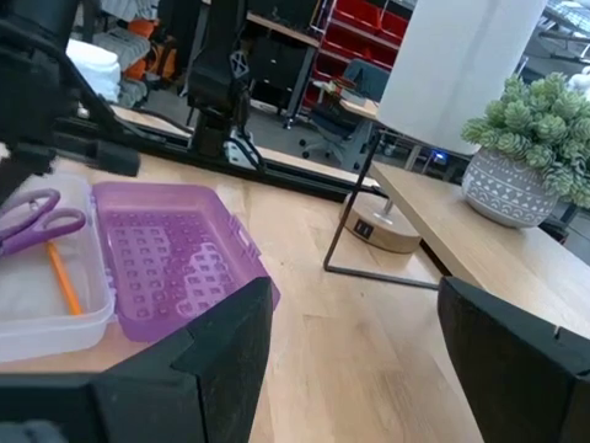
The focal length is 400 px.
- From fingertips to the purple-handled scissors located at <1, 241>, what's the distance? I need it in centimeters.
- 33.0 centimeters away.
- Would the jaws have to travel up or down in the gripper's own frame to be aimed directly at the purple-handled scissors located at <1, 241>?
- It's down in the gripper's frame.
